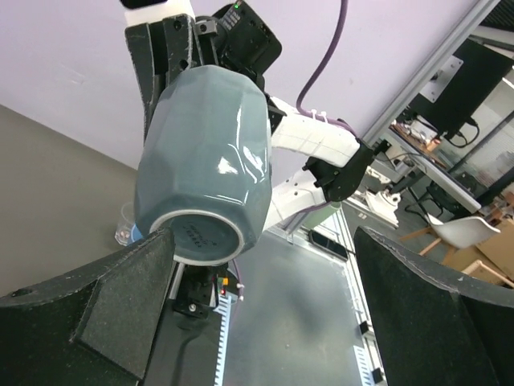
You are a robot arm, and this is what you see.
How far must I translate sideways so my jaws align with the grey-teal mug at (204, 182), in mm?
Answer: 27 mm to the left.
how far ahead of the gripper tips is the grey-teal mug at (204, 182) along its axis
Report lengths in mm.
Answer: 14 mm.
